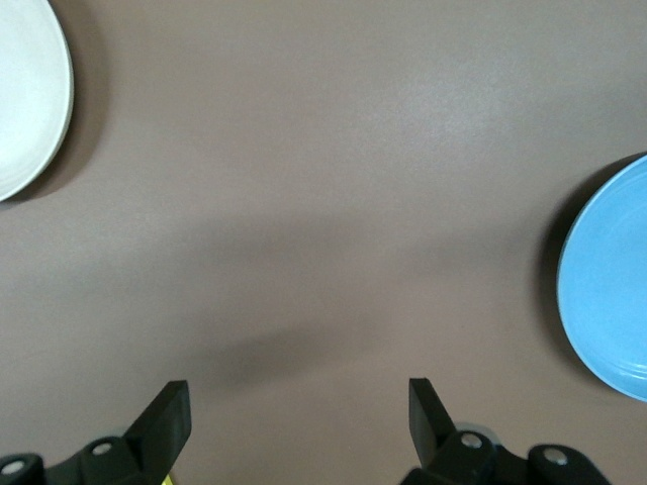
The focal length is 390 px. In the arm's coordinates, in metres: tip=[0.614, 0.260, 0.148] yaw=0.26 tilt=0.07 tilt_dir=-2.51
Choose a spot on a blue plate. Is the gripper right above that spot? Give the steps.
Blue plate: pixel (603, 263)
Spot straight below the gripper: (322, 292)
Error right in the image ≈ 0.215 m
Error up in the image ≈ 0.023 m
Image right, in the arm's axes = (cos(yaw), sin(yaw)) = (cos(0.26), sin(0.26)) = (0.966, 0.257)
Image up, in the arm's axes = (-sin(yaw), cos(yaw)) = (-0.257, 0.966)
Move = error right · image right + error up · image up = 0.215 · (0.966, 0.257) + 0.023 · (-0.257, 0.966) = (0.202, 0.077) m
Goal = tip + move = (0.614, 0.260) + (0.202, 0.077) = (0.816, 0.337) m
Distance to move = √(0.202² + 0.077²) = 0.216 m
Lined up (within 0.02 m)? 0.216 ≥ 0.02, so no
